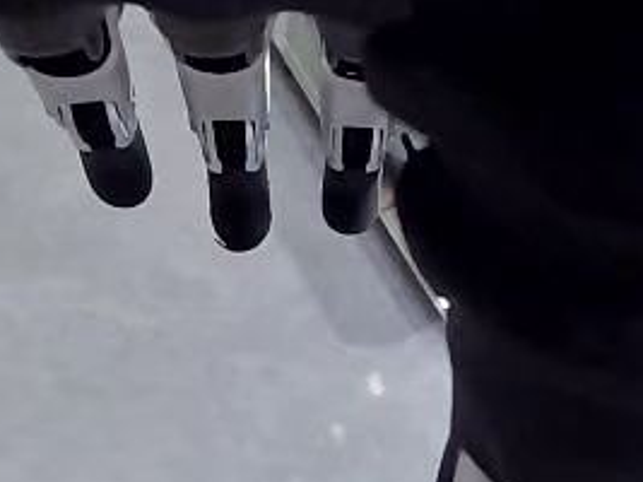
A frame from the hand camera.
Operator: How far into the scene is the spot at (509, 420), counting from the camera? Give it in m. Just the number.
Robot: 0.079
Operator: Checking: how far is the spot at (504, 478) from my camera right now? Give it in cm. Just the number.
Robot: 9.2
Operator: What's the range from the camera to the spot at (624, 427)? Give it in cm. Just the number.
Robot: 6.9
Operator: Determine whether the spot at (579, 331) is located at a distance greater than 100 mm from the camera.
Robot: no
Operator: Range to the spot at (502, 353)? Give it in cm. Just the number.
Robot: 6.9
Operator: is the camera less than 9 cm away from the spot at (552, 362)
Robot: yes
